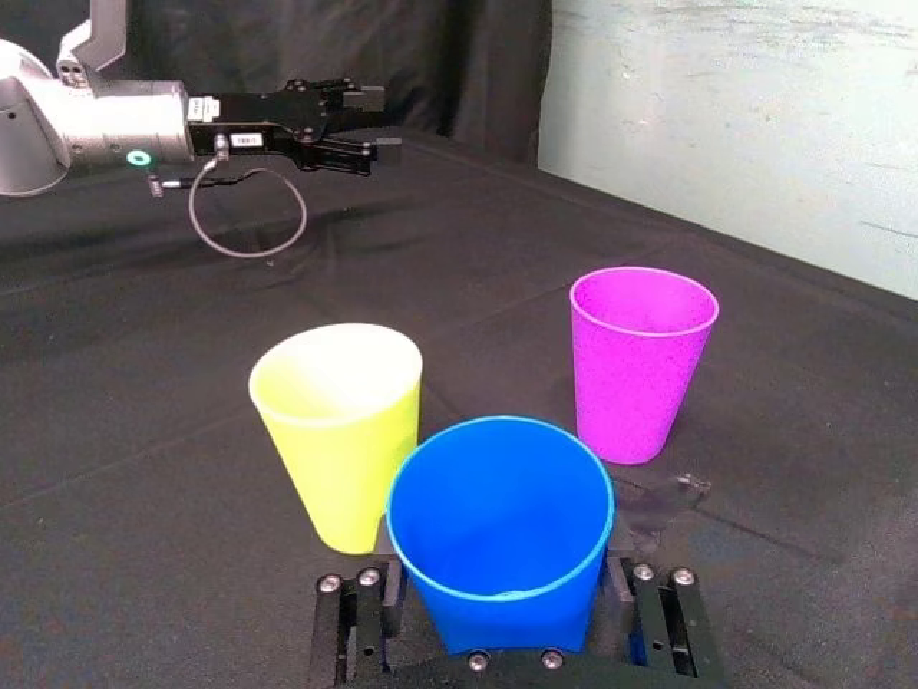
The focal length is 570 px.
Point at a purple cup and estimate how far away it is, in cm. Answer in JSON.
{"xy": [641, 369], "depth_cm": 23.6}
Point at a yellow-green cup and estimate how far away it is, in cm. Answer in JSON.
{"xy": [336, 391], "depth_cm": 24.2}
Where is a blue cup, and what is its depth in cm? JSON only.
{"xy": [502, 513], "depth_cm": 18.9}
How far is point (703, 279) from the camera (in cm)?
44.0
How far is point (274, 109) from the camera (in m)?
0.413
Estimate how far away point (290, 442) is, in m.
0.195
